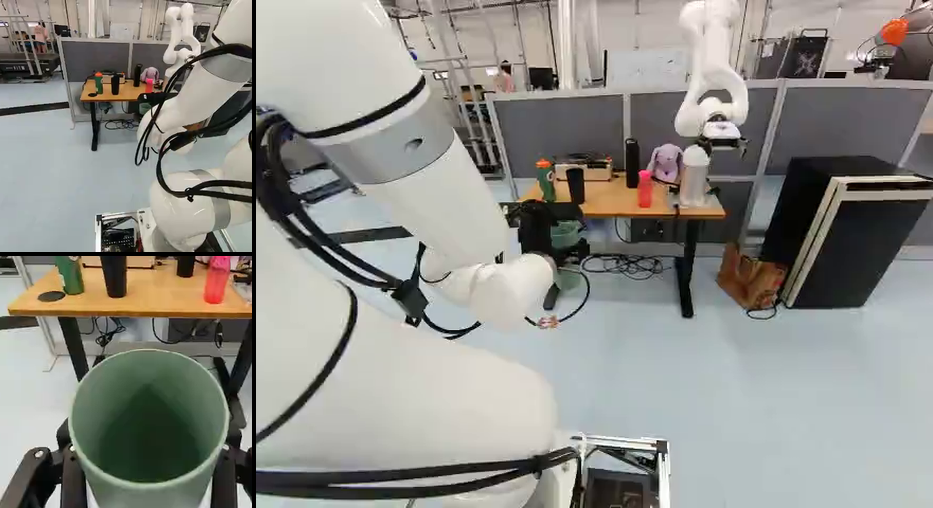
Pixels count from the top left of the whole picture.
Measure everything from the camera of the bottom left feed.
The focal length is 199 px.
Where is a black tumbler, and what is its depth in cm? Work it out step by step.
Location: (115, 268)
Opposite edges: (102, 269), (126, 268)
Apparent span = sqrt((126 - 102)**2 + (269 - 268)**2) = 24 px
True span ~ 8.0 cm
Distance from the camera = focal length * true span / apparent span = 199 * 8.0 / 24 = 66.3 cm
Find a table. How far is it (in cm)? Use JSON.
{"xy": [152, 303], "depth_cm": 68.6}
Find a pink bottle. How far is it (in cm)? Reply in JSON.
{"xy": [217, 276], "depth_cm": 63.2}
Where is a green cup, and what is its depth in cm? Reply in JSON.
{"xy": [153, 507], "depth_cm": 8.0}
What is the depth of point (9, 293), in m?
2.372
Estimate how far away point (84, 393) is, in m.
0.107
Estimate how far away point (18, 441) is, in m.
0.986
